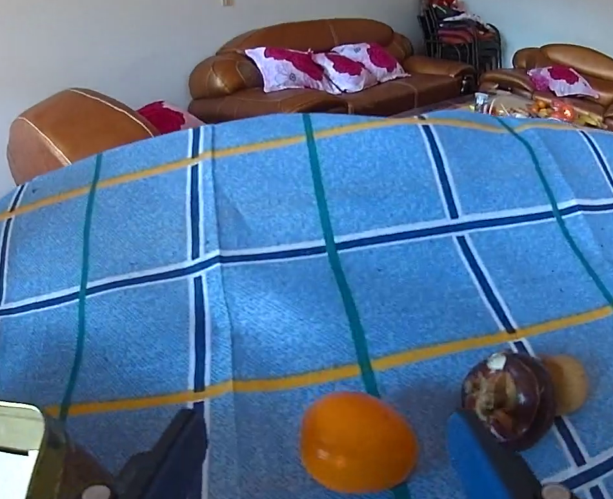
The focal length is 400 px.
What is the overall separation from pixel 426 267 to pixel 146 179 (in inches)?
7.44

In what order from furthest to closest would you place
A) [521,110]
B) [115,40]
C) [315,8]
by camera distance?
[315,8]
[115,40]
[521,110]

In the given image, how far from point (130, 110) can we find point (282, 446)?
1.194 m

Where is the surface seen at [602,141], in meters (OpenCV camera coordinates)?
(0.248, -0.104, 0.260)

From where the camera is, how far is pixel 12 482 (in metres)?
0.119

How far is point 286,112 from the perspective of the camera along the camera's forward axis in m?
1.924

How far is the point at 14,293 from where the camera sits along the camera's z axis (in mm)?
218

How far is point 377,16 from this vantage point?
3204mm

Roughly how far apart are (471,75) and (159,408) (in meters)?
3.568

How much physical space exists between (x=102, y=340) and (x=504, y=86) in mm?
3308

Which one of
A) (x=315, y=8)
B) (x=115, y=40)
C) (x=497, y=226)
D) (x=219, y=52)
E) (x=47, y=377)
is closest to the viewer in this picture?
(x=47, y=377)

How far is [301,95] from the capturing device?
203.5 centimetres

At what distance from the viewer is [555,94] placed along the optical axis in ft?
8.043

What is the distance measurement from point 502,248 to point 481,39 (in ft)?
12.513

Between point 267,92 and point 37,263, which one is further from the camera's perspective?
point 267,92

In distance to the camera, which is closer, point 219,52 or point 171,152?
point 171,152

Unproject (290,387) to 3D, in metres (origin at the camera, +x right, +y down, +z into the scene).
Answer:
(-0.007, 0.059, 0.164)

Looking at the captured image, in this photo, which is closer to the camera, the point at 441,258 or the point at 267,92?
the point at 441,258

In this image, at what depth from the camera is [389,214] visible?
0.229 meters

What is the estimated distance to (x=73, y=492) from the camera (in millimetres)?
98

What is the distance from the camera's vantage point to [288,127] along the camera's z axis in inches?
10.34

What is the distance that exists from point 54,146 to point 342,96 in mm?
1667

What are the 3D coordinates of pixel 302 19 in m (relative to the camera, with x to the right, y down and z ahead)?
(-0.052, -1.821, 2.738)
